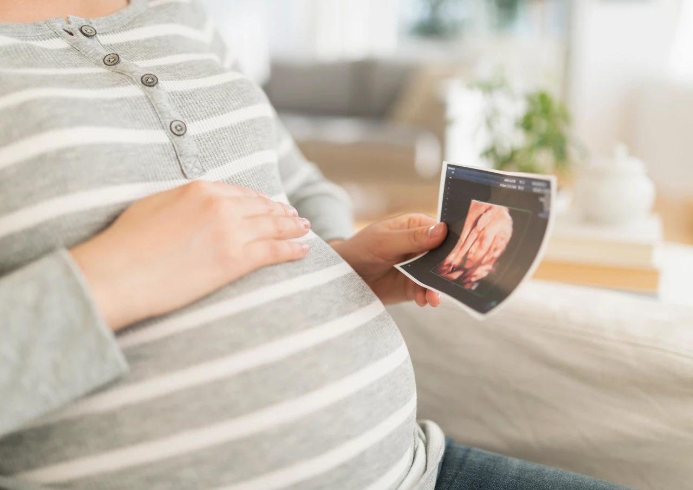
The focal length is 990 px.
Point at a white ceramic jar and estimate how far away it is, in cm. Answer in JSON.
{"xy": [615, 189], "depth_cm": 132.5}
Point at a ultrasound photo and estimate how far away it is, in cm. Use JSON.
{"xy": [485, 236], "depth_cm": 77.1}
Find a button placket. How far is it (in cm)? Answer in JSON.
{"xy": [142, 79], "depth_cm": 76.5}
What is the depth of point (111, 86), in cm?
75.4
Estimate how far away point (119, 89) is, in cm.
75.6
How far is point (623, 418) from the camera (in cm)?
89.2
